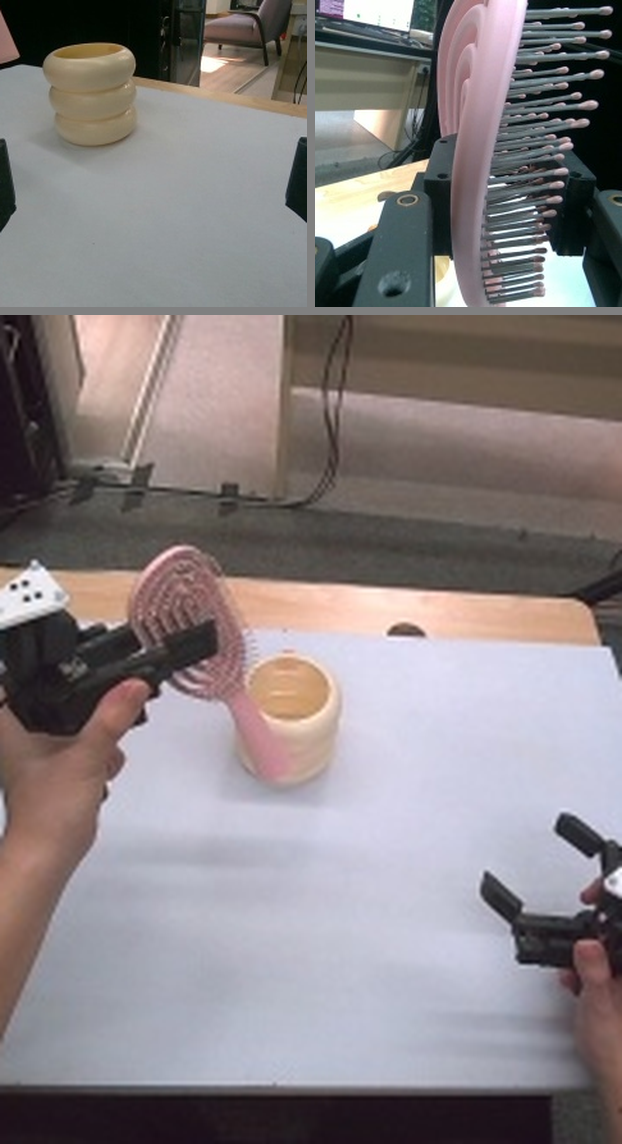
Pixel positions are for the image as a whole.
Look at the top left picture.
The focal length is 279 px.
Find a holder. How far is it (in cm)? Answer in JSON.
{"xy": [91, 92], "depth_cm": 28.9}
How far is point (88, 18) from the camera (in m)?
1.21
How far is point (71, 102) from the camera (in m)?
0.29
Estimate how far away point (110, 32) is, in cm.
132.8
